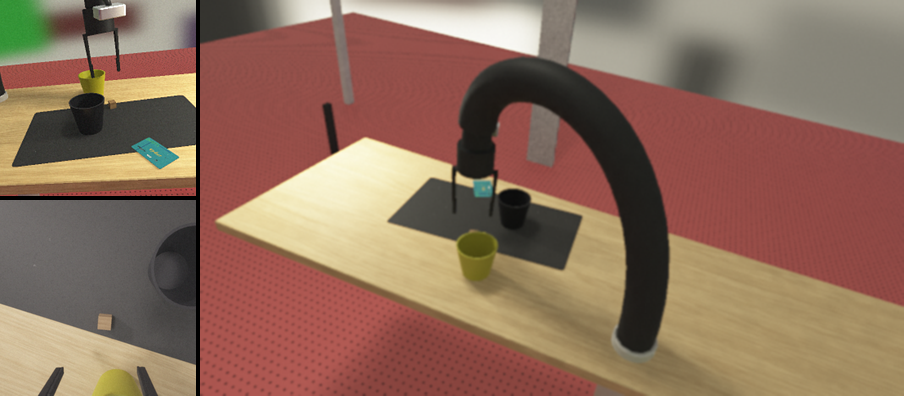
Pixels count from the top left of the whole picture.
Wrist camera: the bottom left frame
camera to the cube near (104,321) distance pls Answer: 244 millimeters or so.
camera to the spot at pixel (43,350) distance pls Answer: 280 millimeters or so.
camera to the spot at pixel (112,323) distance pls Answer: 264 millimeters or so.
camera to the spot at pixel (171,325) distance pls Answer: 256 millimeters or so.
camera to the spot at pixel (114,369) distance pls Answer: 270 millimeters or so.
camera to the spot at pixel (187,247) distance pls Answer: 213 millimeters or so.
